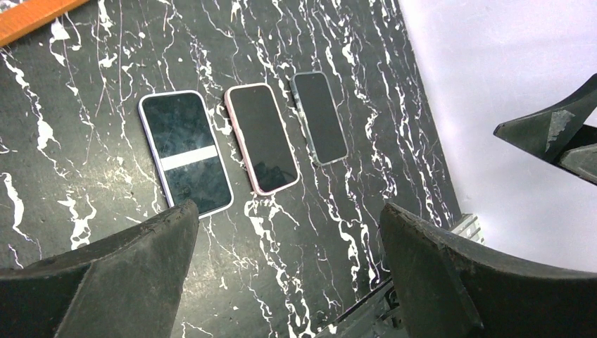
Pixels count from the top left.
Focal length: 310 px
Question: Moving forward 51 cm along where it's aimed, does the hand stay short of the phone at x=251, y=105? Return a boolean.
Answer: False

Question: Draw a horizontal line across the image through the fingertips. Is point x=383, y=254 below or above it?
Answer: Below

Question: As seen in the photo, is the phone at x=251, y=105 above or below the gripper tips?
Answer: Above

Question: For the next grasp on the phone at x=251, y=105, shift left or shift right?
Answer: Left

